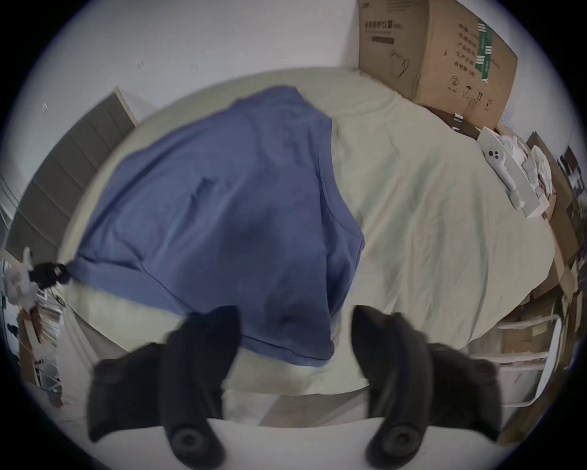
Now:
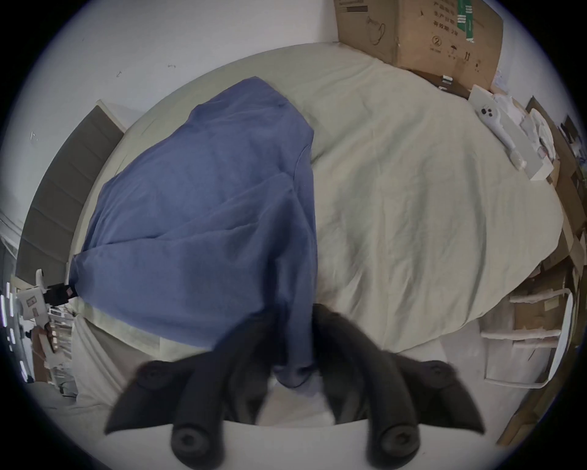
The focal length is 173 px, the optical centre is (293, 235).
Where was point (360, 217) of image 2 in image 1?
[394, 250]
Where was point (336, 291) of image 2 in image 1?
hidden
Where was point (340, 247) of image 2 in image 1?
[378, 276]
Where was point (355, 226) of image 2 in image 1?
[390, 258]
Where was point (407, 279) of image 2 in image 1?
[428, 304]
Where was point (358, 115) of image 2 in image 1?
[387, 153]
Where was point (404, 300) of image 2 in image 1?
[425, 321]
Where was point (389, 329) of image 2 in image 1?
hidden
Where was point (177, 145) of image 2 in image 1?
[204, 151]
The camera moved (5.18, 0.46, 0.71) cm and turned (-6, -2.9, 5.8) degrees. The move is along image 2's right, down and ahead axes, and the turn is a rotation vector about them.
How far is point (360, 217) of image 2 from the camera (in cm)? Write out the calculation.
Same point in image 1: (394, 250)
Lens distortion: too large to triangulate
Depth ≈ 14.6 cm
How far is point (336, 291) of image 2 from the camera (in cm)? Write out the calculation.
Same point in image 1: hidden, so can't triangulate
Depth ≈ 12.8 cm
